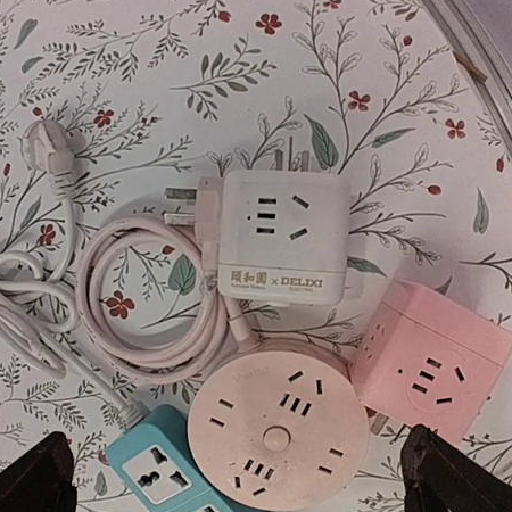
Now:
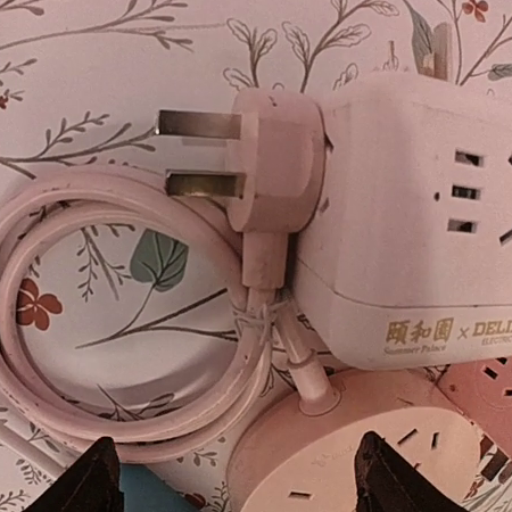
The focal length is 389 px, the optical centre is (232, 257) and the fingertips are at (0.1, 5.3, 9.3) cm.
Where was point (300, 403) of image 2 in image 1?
[241, 349]
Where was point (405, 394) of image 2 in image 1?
[298, 348]
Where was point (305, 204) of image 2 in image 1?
[218, 226]
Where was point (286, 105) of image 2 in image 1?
[211, 184]
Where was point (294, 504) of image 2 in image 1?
[222, 410]
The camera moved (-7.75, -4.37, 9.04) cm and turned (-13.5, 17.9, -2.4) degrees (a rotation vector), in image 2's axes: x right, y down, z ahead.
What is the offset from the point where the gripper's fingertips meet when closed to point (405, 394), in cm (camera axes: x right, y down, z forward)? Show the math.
Match in image 1: (298, 348)
Lens distortion: noticeable, but triangulation still works here
With the camera's turn undone = (298, 348) rotated by (13.5, -17.9, 2.4) degrees = (173, 254)
Parallax in x = 173 − 405 = -232 px
Pixels from centre = 173 − 232 = -59 px
Depth = (focal length × move right − pixels from centre × move ahead) / parallax = (389 × (-7.75) − (-59) × 9.04) / (-232) = (-3014.75 − (-533.36)) / (-232) = -2481.39 / (-232) = 10.7 cm
Right of the camera ≈ 5.3 cm
Down from the camera ≈ 4.2 cm
Offset = (right, down, depth) − fingertips = (5.3, 4.2, 10.7) − (0.1, 5.3, 9.3) = (5.2, -1.1, 1.4) cm
Is that point where the fingertips would close? no
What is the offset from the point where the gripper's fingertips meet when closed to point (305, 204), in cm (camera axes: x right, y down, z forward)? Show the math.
Match in image 1: (218, 226)
Lens distortion: small
With the camera's turn undone = (218, 226) rotated by (13.5, -17.9, 2.4) degrees = (90, 121)
Parallax in x = 90 − 305 = -215 px
Pixels from centre = 90 − 232 = -142 px
Depth = (focal length × move right − pixels from centre × move ahead) / parallax = (389 × (-7.75) − (-142) × 9.04) / (-215) = (-3014.75 − (-1283.68)) / (-215) = -1731.07 / (-215) = 8.1 cm
Right of the camera = (x − centre x) × depth / focal length = (305 − 232) × 8.1 / 389 = 1.5 cm
Down from the camera = (y − centre y) × depth / focal length = (204 − 257) × 8.1 / 389 = -1.1 cm
Offset = (right, down, depth) − fingertips = (1.5, -1.1, 8.1) − (0.1, 5.3, 9.3) = (1.4, -6.4, -1.2) cm
Is that point where the fingertips would close? no
